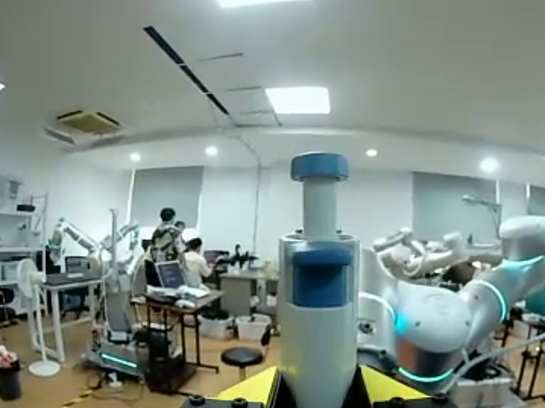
- real distance the surface at <363, 114> to the surface at <416, 220> (m): 2.34
- depth at the surface at <416, 220> (m): 4.86
- depth order the surface at <214, 241> vs the surface at <85, 322> - farther: surface at <214, 241>
- the surface at <530, 90> depth (m): 2.04
- deeper of the surface at <363, 114> and the surface at <378, 78>: surface at <363, 114>
- the surface at <512, 150> camera distance (m): 3.35
